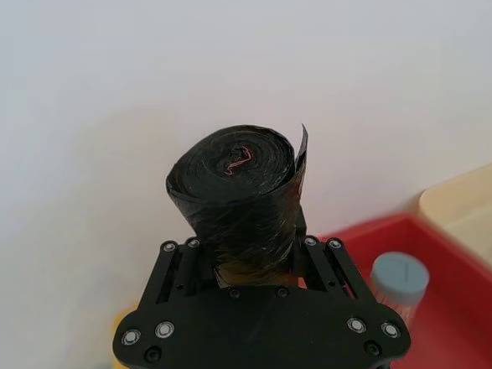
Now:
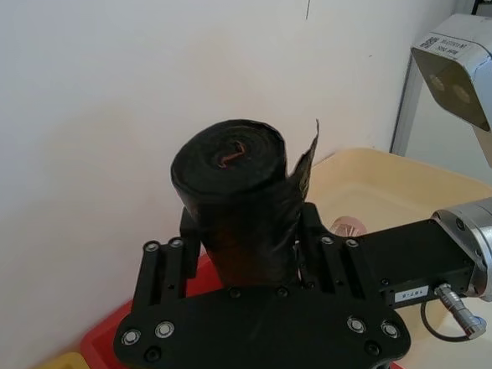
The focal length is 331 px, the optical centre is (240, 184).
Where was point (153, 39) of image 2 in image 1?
[396, 7]
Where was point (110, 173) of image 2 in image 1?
[334, 126]
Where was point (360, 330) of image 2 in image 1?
on the gripper
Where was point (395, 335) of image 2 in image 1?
on the gripper
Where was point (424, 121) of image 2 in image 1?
out of view
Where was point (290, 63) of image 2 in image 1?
out of view
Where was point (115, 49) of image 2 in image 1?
[364, 15]
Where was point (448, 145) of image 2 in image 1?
out of view
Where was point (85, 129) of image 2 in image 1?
[327, 85]
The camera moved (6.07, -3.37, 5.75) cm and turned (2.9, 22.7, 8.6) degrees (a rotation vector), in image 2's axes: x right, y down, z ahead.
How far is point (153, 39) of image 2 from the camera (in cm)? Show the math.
Same point in image 1: (396, 7)
Lens distortion: small
With the camera's turn undone = (396, 7) rotated by (-2.9, -22.7, -8.6) degrees = (230, 31)
Shift in x = 230 − 153 = 77 px
Pixels from centre = 230 − 240 = -10 px
Depth = (focal length × move right − pixels from centre × move ahead) ÷ shift = (331 × 6.07 − (-10) × 5.75) ÷ 77 = (2009.17 − (-57.5)) ÷ 77 = 2066.67 ÷ 77 = 26.8 cm
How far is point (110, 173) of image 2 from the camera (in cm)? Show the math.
Same point in image 1: (334, 126)
Lens distortion: small
With the camera's turn undone = (334, 126) rotated by (-2.9, -22.7, -8.6) degrees = (192, 141)
Shift in x = 192 − 110 = 82 px
Pixels from centre = 192 − 240 = -48 px
Depth = (focal length × move right − pixels from centre × move ahead) ÷ shift = (331 × 6.07 − (-48) × 5.75) ÷ 82 = (2009.17 − (-276)) ÷ 82 = 2285.17 ÷ 82 = 27.9 cm
